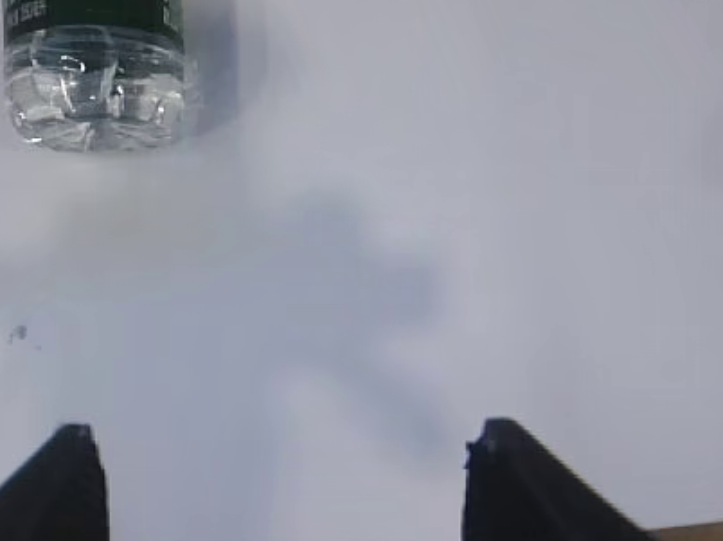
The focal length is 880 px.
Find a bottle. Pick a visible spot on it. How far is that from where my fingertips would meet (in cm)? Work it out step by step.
Where the fingertips would meet: at (281, 447), depth ≈ 12.1 cm
Bottle: at (99, 81), depth ≈ 28.3 cm
Forward = object depth - fingertip depth = 28.3 - 12.1 = 16.2 cm
Right of the fingertips ≈ -6.0 cm
Down from the fingertips ≈ -8.3 cm
Total distance = √(forward² + right² + down²) = √(16.2² + (-6.0)² + (-8.3)²) = 19.2 cm
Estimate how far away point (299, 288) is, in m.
0.326
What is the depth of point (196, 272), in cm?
32.9
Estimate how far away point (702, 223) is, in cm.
31.8
